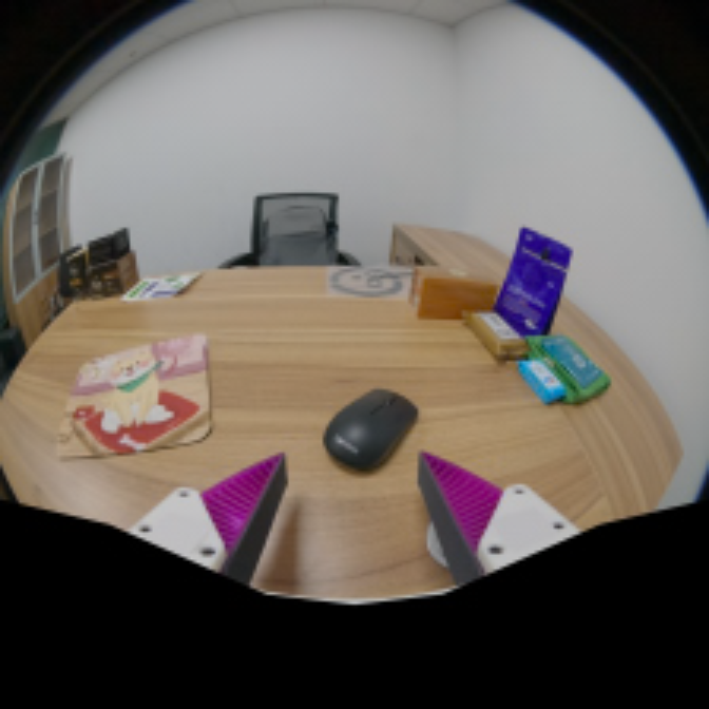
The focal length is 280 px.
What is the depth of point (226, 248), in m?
1.63
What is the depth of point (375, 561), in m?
0.16
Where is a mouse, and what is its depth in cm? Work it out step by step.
Pixel: (368, 428)
Endpoints: (347, 405), (392, 450)
Size in pixels = √((392 − 347)² + (450 − 405)²) = 64 px
True size ≈ 5.8 cm
Distance = focal length × true size / size in pixels = 280 × 5.8 / 64 = 25.4 cm
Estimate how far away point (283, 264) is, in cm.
111.6
